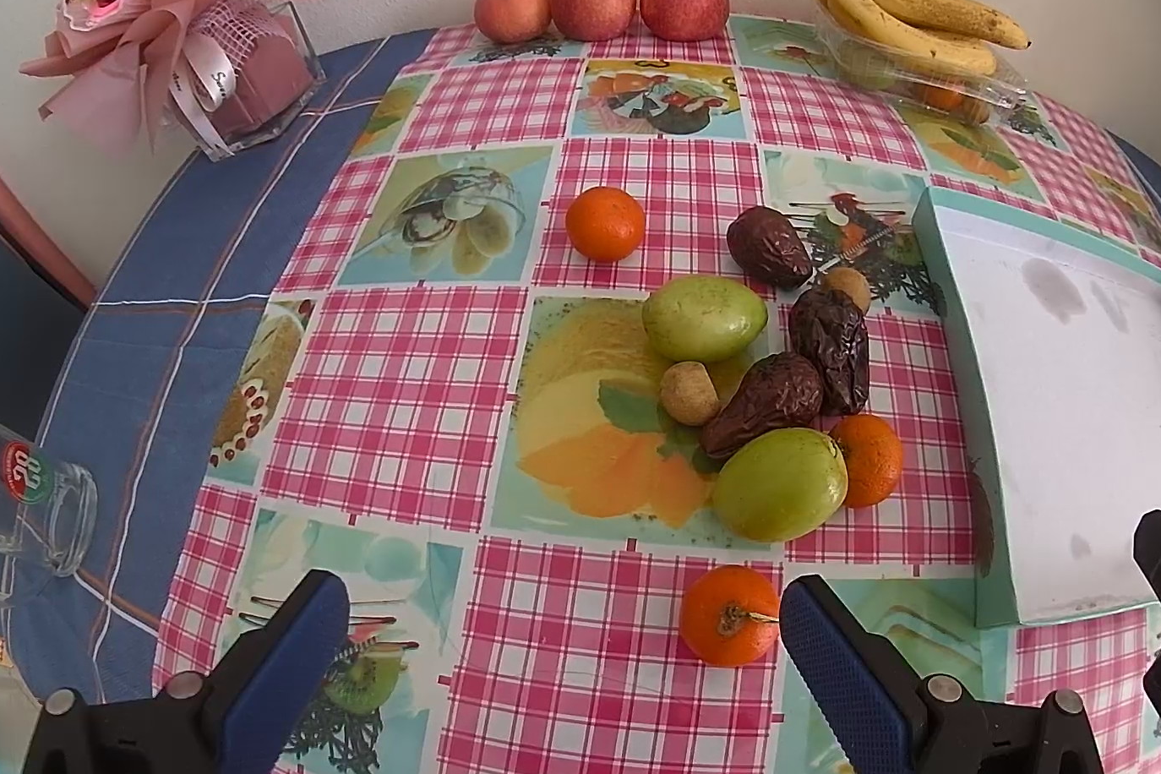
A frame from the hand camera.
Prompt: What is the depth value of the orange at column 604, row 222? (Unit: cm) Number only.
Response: 22.7

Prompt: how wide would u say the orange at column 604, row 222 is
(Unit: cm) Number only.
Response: 3.8

